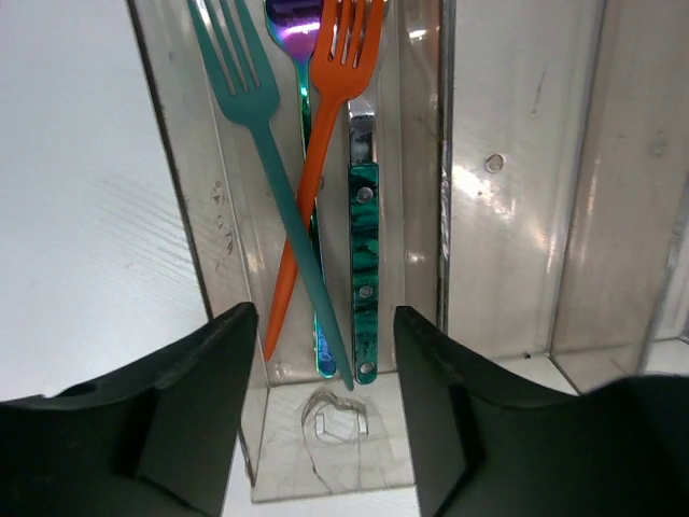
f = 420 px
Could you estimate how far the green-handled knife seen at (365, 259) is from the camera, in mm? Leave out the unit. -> 185
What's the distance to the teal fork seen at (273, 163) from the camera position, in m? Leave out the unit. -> 0.16
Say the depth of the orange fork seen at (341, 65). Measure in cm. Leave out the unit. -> 15
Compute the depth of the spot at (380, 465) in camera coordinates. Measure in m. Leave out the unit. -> 0.18
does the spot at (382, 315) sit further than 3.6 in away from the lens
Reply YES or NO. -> YES
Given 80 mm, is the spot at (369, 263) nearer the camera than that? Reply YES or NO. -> NO
